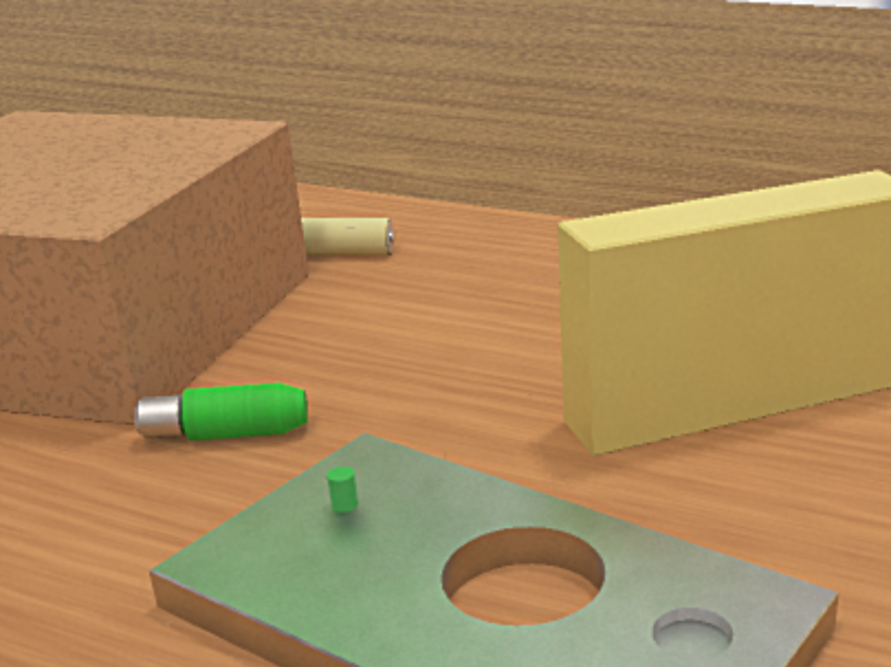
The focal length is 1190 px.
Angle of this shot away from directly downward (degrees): 65
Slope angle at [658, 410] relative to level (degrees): 90
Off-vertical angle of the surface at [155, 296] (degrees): 0
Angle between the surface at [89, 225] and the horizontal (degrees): 1
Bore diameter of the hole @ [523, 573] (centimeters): 3.6
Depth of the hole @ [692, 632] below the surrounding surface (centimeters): 0.3
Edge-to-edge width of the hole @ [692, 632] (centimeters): 1.6
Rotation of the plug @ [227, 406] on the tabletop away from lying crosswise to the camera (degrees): 1
